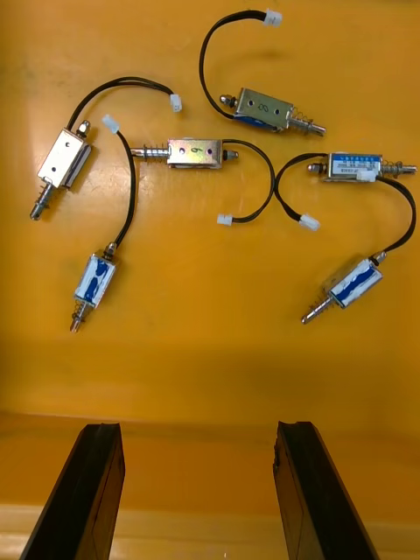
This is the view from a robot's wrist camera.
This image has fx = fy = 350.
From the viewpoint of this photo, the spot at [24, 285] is 21.0 cm away.
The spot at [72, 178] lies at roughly 19.6 cm from the camera.
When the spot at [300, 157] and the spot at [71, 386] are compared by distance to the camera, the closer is the spot at [300, 157].
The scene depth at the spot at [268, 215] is 20.6 cm.
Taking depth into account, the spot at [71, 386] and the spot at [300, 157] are 19.8 cm apart.
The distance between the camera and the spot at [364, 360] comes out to 22.1 cm.
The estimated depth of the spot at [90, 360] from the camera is 21.9 cm.
